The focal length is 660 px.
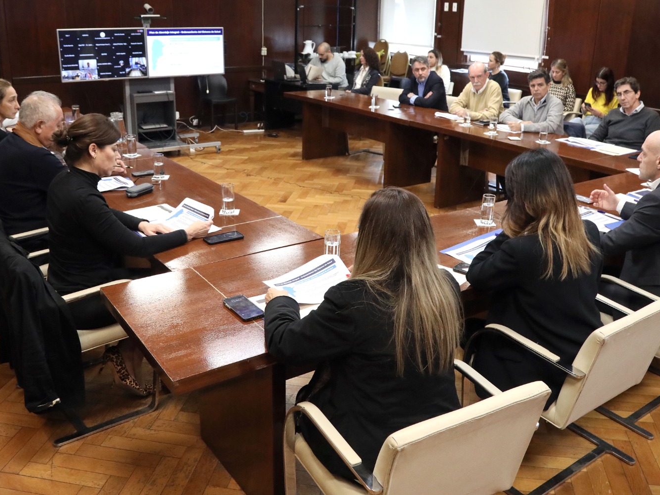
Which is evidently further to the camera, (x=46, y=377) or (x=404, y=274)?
(x=46, y=377)

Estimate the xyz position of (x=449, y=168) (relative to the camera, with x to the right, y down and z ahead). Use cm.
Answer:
(105, -70, 579)

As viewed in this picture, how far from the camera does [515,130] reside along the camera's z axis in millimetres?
5346

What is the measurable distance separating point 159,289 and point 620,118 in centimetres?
415

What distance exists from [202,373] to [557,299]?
3.99 feet

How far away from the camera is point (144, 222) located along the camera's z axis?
2.99m

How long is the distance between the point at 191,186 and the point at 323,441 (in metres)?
2.10

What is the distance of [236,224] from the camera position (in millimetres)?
3123

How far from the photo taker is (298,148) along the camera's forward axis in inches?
320

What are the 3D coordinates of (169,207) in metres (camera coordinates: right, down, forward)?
(-0.80, -0.20, 3.32)

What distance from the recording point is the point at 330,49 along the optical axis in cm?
891

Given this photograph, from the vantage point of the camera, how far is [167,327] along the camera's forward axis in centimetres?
210

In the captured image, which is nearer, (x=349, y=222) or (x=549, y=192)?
(x=549, y=192)

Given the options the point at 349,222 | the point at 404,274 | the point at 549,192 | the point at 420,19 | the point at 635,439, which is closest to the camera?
the point at 404,274

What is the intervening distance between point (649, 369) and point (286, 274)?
2.02 metres

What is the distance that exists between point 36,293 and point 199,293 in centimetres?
59

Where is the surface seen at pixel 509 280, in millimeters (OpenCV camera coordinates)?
(622, 113, 2274)

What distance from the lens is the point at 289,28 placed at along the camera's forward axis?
9551 millimetres

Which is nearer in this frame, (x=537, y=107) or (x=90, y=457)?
(x=90, y=457)

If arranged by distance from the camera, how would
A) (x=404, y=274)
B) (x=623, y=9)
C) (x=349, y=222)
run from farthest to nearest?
1. (x=623, y=9)
2. (x=349, y=222)
3. (x=404, y=274)

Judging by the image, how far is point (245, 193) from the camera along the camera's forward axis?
20.1 feet

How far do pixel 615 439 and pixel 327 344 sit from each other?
1678mm

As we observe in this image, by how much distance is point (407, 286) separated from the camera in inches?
67.2
